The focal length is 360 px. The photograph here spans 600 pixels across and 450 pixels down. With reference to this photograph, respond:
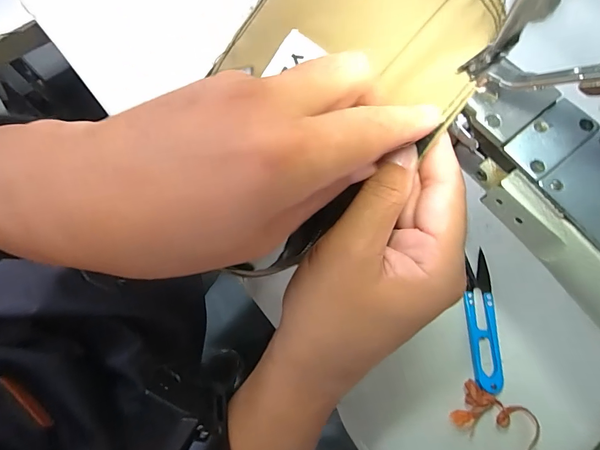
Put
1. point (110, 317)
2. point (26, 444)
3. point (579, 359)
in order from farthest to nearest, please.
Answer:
point (110, 317) > point (26, 444) > point (579, 359)

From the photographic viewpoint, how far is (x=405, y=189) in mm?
170

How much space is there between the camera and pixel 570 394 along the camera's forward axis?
248 mm

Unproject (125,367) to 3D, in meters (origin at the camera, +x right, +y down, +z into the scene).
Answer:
(-0.186, 0.152, 0.386)

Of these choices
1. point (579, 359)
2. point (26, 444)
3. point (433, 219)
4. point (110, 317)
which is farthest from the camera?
point (110, 317)

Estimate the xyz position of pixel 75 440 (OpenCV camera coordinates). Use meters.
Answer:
(-0.212, 0.203, 0.340)

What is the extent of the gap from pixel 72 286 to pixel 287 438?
0.319 metres

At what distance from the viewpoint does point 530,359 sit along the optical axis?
0.262 meters

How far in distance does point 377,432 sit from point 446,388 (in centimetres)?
5.8

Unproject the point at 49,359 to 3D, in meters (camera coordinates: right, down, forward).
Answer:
(-0.257, 0.138, 0.371)

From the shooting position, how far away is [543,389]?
25.2cm

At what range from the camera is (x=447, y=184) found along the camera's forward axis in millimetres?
168

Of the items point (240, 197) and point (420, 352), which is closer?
point (240, 197)

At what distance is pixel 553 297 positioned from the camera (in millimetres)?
276

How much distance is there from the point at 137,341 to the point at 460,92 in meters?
0.393

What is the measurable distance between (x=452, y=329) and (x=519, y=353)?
4.9 cm

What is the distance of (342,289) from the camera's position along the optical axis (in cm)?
15.4

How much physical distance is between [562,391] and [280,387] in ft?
0.693

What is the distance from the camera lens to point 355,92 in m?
0.140

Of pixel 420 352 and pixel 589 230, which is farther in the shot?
pixel 420 352

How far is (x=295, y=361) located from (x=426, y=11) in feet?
0.579

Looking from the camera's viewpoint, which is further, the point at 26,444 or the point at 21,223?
the point at 26,444

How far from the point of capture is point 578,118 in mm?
167
